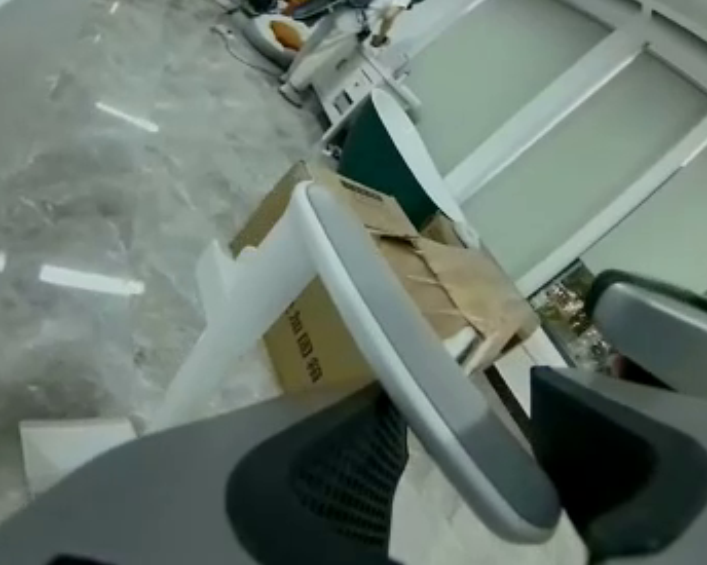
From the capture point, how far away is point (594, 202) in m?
1.54

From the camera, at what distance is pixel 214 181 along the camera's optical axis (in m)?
1.35

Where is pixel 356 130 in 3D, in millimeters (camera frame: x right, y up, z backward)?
(-21, 974, -1898)

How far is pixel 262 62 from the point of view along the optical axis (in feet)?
8.32

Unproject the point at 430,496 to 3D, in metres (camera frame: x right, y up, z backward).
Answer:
(0.224, -0.782, -1.032)

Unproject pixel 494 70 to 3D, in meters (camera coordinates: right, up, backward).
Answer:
(1.098, 1.797, -2.045)

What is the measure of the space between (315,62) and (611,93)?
2.46m

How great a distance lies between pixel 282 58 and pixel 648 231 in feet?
11.55

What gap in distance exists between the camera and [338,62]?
2.49 m

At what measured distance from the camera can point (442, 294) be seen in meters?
0.67

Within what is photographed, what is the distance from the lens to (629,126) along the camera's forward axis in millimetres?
1345

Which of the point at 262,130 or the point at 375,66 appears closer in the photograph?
the point at 262,130

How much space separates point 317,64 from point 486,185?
5.987 feet

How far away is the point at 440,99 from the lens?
7.807 ft

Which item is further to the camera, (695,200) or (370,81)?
(370,81)

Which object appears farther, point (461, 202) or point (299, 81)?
point (299, 81)

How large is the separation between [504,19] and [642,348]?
10.804ft

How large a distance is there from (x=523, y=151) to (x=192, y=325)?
219.2cm

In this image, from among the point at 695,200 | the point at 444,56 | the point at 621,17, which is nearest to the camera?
the point at 695,200

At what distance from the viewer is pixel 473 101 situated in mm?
2171

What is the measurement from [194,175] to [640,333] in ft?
4.96

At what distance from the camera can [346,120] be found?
2.32m

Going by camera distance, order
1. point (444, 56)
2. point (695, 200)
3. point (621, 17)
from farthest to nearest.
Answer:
point (444, 56) > point (621, 17) > point (695, 200)
